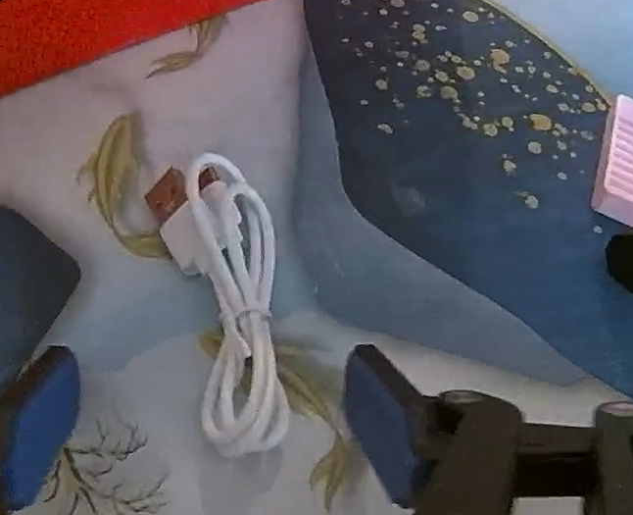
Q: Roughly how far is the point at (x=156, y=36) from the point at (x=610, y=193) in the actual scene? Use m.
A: 0.148
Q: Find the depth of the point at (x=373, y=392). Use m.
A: 0.123
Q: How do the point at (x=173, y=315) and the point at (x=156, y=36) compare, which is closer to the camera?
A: point at (x=173, y=315)
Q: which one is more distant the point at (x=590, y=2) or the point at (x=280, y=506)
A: point at (x=590, y=2)
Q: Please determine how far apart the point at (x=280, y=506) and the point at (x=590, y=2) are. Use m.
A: 0.216
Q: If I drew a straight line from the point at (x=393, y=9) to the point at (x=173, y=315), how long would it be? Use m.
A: 0.133
